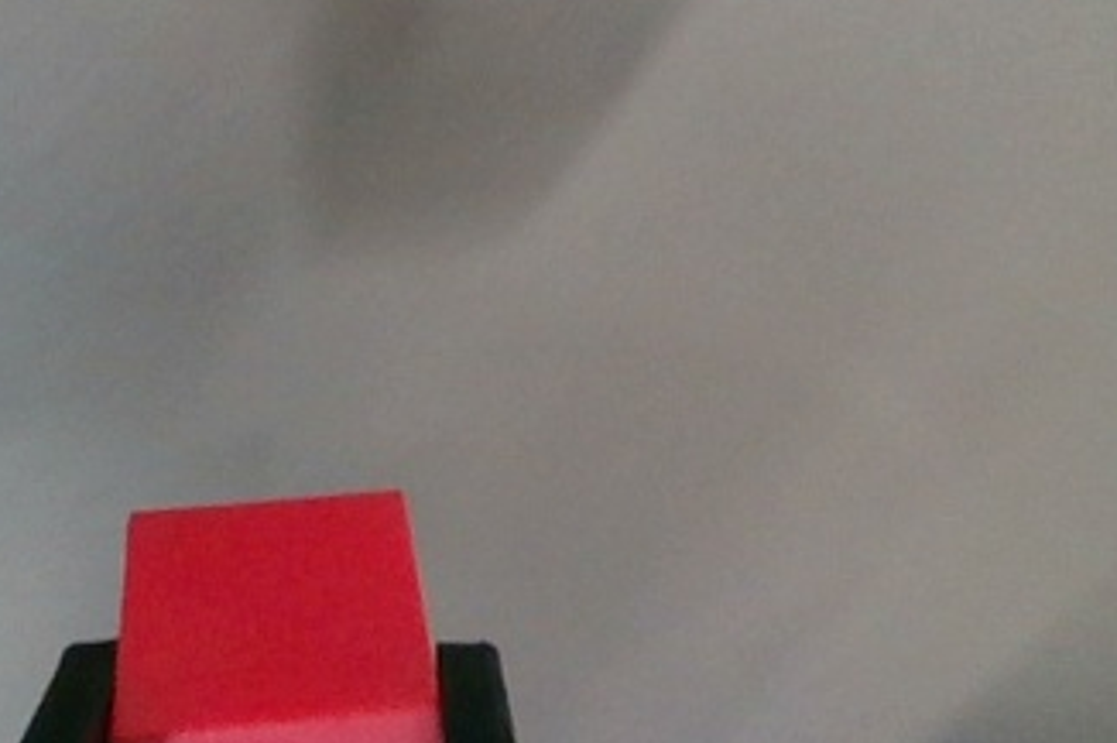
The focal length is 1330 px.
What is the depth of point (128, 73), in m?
0.220
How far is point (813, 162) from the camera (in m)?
0.243
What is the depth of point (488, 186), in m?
0.238
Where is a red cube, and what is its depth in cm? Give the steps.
Position in the image: (279, 727)
Edges: (115, 724), (436, 695)
Size in the image = √((436 − 115)² + (724 − 695)²) = 322 px
Real size ≈ 3.4 cm
Distance from the camera = focal length × real size ÷ size in the image = 1330 × 3.4 ÷ 322 = 14.0 cm
